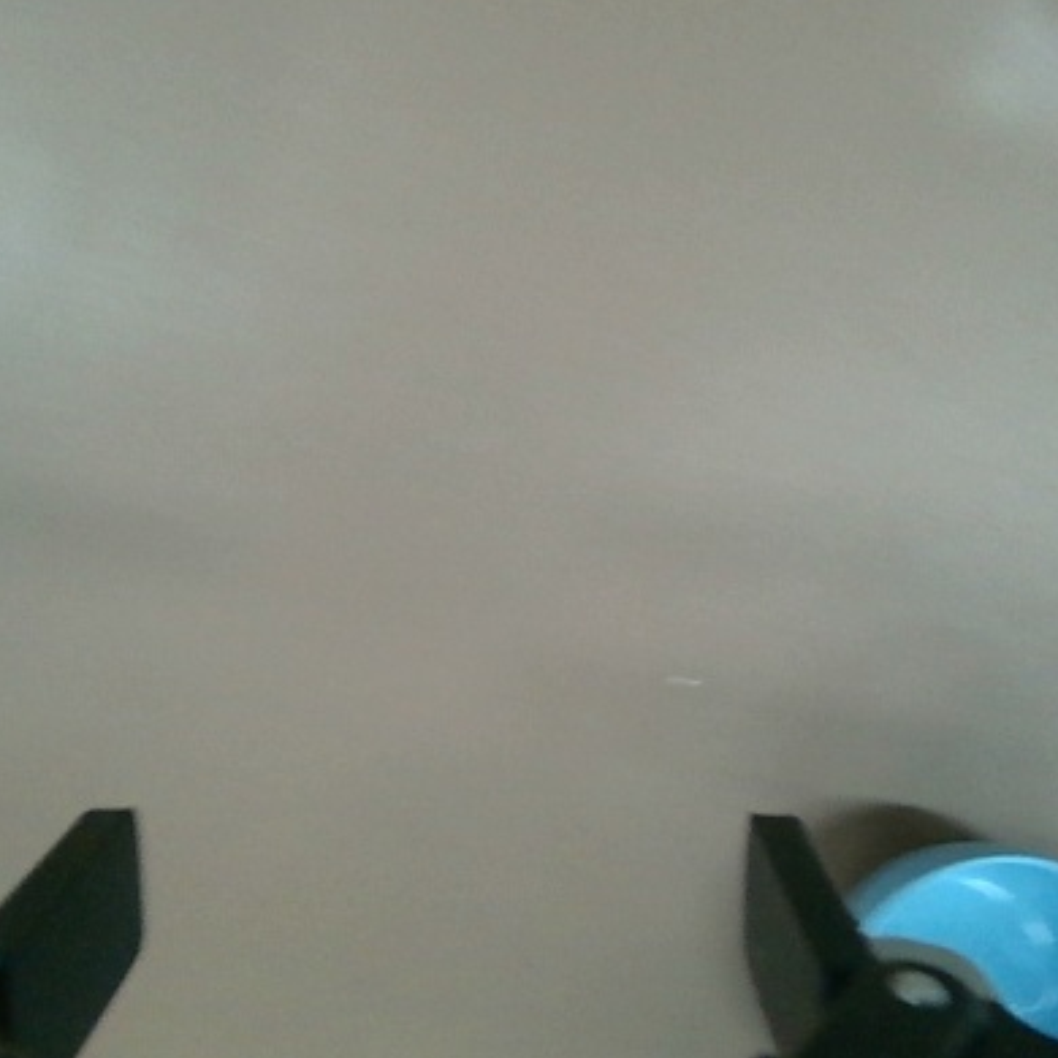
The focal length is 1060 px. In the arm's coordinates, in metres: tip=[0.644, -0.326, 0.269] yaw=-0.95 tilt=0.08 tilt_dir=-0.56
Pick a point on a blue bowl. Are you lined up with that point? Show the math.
Blue bowl: pixel (1056, 942)
Going straight down, the gripper lands at: (437, 592)
Error right in the image ≈ 0.262 m
Error up in the image ≈ -0.156 m
Image right, in the arm's axes = (cos(yaw), sin(yaw)) = (cos(-0.95), sin(-0.95)) = (0.582, -0.813)
Image up, in the arm's axes = (-sin(yaw), cos(yaw)) = (0.813, 0.582)
Move = error right · image right + error up · image up = 0.262 · (0.582, -0.813) + (-0.156) · (0.813, 0.582) = (0.026, -0.304) m
New position = tip + move = (0.644, -0.326) + (0.026, -0.304) = (0.670, -0.630) m
Length of the move = √(0.026² + (-0.304)²) = 0.305 m
Lined up (within 0.02 m)? 0.305 ≥ 0.02, so no
